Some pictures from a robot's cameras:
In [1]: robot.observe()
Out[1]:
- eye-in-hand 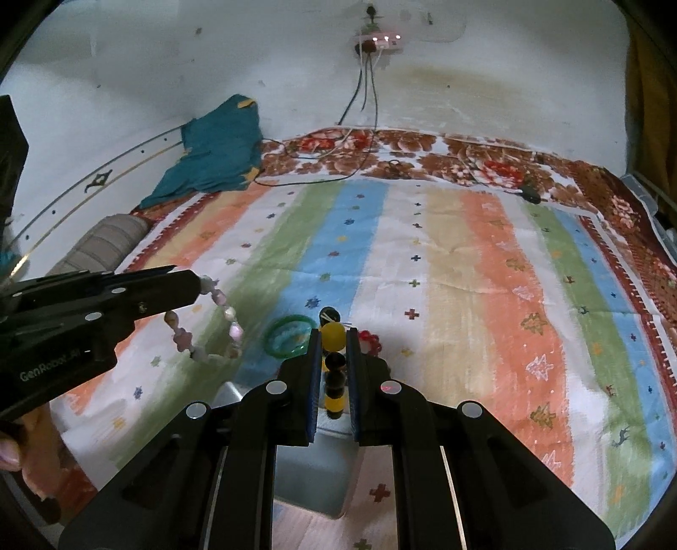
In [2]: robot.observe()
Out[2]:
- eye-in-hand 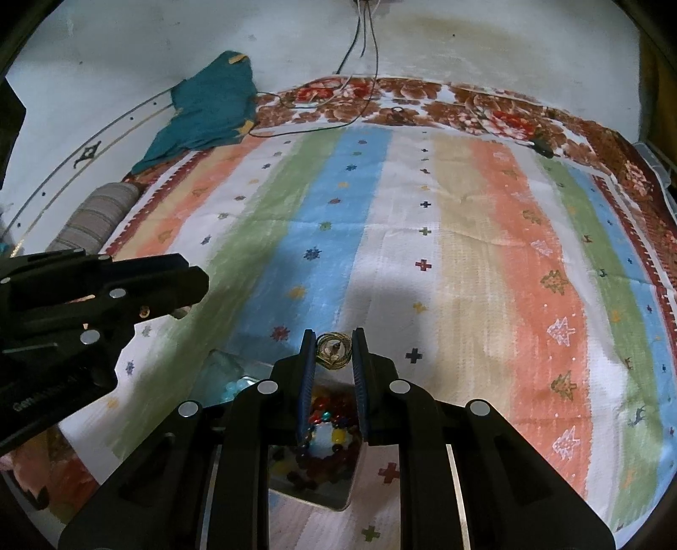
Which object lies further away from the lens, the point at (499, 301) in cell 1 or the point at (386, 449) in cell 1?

The point at (499, 301) in cell 1

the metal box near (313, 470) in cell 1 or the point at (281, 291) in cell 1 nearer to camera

The metal box near (313, 470) in cell 1

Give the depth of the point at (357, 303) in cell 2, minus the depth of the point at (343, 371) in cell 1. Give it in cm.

17.0 centimeters

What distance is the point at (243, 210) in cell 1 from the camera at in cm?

63.3 centimeters

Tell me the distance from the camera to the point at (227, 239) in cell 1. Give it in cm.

53.3 centimeters

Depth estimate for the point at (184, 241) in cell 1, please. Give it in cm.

55.8 centimeters

